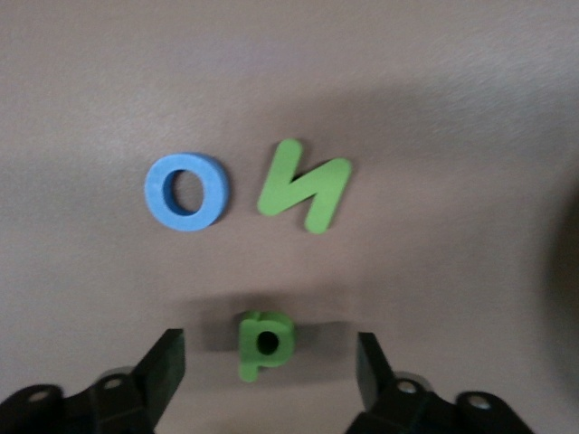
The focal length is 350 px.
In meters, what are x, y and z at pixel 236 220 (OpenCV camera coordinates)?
(-0.024, 0.000, 0.150)

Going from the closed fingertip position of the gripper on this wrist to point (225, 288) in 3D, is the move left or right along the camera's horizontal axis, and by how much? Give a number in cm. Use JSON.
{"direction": "left", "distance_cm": 2.0}

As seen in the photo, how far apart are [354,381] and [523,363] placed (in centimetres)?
7.8

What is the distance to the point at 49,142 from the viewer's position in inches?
5.71

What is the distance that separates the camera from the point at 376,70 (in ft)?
0.435

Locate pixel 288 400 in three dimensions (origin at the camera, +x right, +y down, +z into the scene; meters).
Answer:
(-0.002, 0.088, 0.171)

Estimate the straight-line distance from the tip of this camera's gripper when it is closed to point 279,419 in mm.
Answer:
38

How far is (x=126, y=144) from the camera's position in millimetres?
144

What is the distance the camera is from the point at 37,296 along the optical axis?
0.534 ft

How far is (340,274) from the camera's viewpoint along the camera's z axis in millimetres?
153

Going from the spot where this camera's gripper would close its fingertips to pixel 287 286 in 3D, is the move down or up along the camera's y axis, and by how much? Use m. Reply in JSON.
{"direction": "up", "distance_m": 0.033}

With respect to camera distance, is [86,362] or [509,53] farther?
[86,362]

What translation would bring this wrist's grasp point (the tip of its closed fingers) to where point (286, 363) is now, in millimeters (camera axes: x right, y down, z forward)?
(7, 5, 1)

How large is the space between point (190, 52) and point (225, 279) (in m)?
0.094

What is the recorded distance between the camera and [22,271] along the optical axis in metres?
0.160

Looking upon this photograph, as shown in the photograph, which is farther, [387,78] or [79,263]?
[79,263]

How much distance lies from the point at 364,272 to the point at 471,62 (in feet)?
0.303

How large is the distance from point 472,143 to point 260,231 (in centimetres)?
9.3

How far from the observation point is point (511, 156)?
13.8cm

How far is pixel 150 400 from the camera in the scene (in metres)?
0.118

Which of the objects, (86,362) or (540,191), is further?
(86,362)

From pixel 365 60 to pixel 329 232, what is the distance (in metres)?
0.069

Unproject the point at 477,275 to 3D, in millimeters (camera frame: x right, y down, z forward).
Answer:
(80, 24, 151)

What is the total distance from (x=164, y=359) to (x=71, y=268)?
0.067m

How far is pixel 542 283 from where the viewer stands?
150 mm
